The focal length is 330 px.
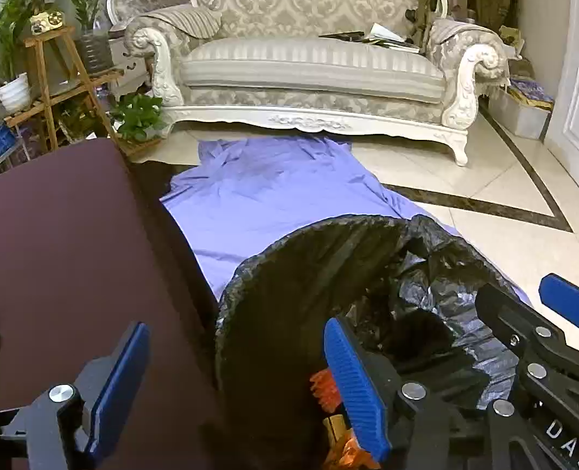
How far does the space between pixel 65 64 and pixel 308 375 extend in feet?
5.063

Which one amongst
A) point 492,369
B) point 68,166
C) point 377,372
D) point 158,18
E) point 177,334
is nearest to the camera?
point 377,372

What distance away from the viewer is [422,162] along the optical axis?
1525 millimetres

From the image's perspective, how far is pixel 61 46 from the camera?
40.44 inches

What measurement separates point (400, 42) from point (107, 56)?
1430 mm

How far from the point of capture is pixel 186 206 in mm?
1228

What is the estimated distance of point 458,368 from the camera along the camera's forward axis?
0.258 meters

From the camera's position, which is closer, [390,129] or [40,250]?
[40,250]

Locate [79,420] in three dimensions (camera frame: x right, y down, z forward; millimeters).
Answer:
(-50, 46, 60)

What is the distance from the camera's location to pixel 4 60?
0.812 meters

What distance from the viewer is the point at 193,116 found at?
158.1 cm

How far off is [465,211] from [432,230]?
3.719 ft

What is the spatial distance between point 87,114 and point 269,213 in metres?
0.952

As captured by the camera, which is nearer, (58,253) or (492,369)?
(58,253)

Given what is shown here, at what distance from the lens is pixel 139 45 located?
1371mm

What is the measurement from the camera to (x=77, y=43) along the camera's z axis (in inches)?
39.35

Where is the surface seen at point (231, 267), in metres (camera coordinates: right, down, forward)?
(-0.177, 0.101, 1.018)

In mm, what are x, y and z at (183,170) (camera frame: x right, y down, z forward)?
(-472, -294, 1427)

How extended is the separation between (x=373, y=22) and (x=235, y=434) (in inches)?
83.20

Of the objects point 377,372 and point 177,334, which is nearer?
point 377,372

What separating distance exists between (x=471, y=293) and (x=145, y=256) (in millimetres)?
285

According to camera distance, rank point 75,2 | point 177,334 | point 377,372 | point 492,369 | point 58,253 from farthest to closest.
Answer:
point 75,2 > point 492,369 > point 58,253 > point 177,334 > point 377,372

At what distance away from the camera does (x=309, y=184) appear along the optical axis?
4.383 ft
